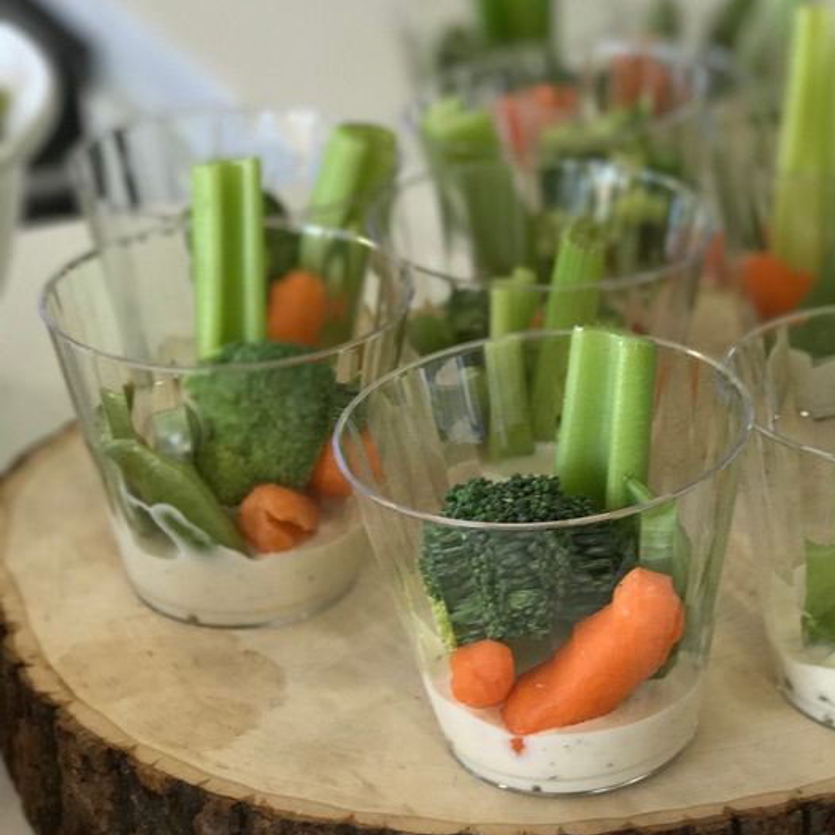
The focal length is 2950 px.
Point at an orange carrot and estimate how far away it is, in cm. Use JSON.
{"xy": [600, 657], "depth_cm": 52.8}
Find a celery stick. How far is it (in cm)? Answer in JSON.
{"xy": [805, 143], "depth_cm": 72.2}
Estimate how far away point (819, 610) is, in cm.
56.2
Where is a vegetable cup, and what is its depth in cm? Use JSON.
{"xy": [554, 543], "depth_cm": 51.9}
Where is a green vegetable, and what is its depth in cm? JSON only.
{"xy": [565, 315], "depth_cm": 60.8}
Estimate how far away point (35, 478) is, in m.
0.657
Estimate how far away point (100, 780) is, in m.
0.566
